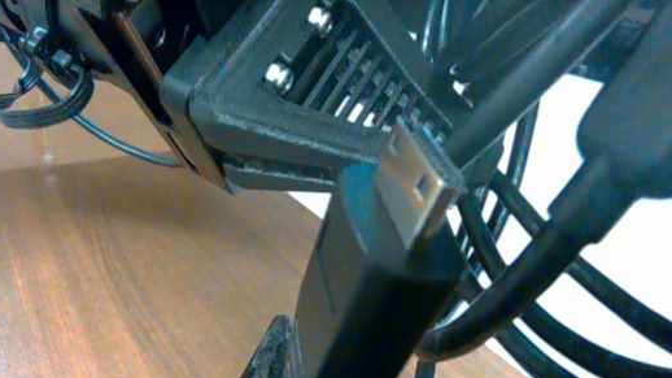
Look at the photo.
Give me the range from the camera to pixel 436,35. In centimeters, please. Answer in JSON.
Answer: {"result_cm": 12.7}
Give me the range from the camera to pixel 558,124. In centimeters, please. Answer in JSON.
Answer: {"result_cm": 52.3}
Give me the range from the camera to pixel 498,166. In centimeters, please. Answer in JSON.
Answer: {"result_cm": 12.2}
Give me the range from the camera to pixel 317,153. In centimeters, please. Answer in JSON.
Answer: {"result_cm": 11.1}
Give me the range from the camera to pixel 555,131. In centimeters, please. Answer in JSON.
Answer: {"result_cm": 52.6}
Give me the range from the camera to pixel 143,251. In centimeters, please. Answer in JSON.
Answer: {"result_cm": 67.3}
